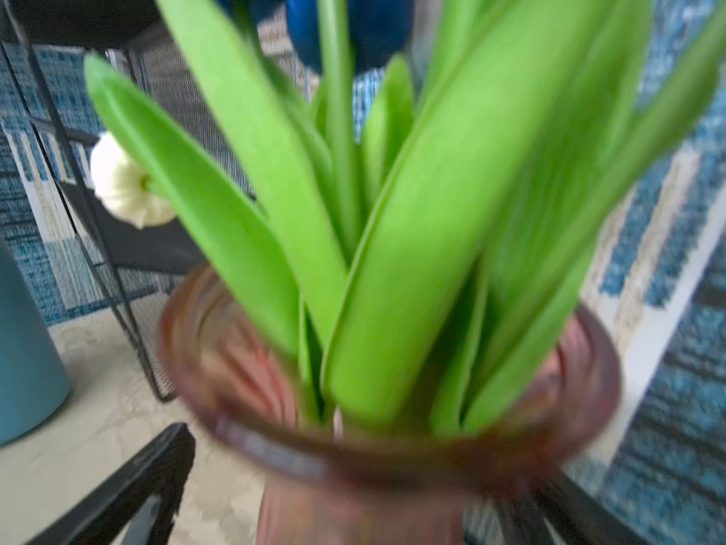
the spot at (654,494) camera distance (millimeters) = 161
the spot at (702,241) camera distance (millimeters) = 129
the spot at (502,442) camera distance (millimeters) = 56
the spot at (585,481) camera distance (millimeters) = 180
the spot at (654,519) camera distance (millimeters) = 163
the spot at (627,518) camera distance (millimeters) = 171
